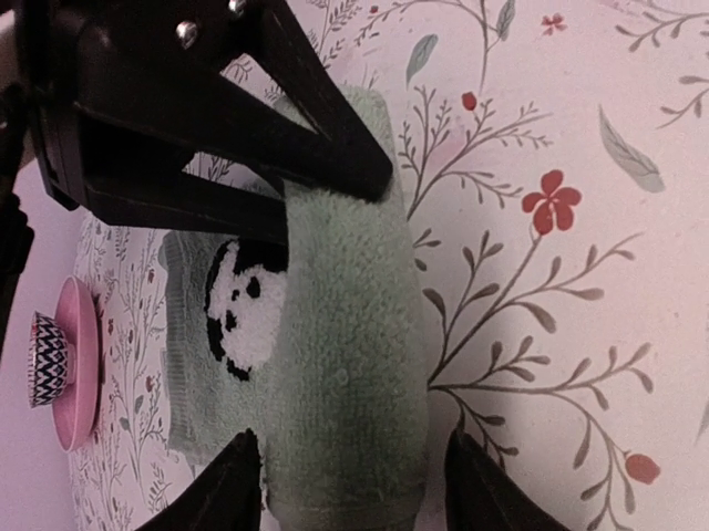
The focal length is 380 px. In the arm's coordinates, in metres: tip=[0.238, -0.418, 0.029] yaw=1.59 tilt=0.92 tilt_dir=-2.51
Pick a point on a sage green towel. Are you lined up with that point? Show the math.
Sage green towel: pixel (348, 414)
Spot straight below the gripper: (352, 450)
Error right in the image ~ 0.006 m
Error up in the image ~ 0.012 m
Image right, in the arm's axes = (cos(yaw), sin(yaw)) = (cos(1.59), sin(1.59)) = (-0.019, 1.000)
Image up, in the arm's axes = (-sin(yaw), cos(yaw)) = (-1.000, -0.019)
Move = error right * image right + error up * image up = 0.006 * (-0.019, 1.000) + 0.012 * (-1.000, -0.019) = (-0.012, 0.006) m
Goal = tip + move = (0.238, -0.418) + (-0.012, 0.006) = (0.226, -0.412) m
Length of the move = sqrt((-0.012)**2 + 0.006**2) = 0.013 m
Lined up (within 0.02 m)? 0.013 < 0.02, so yes
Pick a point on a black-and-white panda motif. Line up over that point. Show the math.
Black-and-white panda motif: pixel (245, 287)
Spot straight below the gripper: (352, 450)
Error right in the image ~ -0.057 m
Error up in the image ~ 0.054 m
Image right, in the arm's axes = (cos(yaw), sin(yaw)) = (cos(1.59), sin(1.59)) = (-0.019, 1.000)
Image up, in the arm's axes = (-sin(yaw), cos(yaw)) = (-1.000, -0.019)
Move = error right * image right + error up * image up = -0.057 * (-0.019, 1.000) + 0.054 * (-1.000, -0.019) = (-0.053, -0.058) m
Goal = tip + move = (0.238, -0.418) + (-0.053, -0.058) = (0.185, -0.476) m
Length of the move = sqrt((-0.053)**2 + (-0.058)**2) = 0.079 m
Lined up before moving (within 0.02 m)? 0.079 >= 0.02, so no
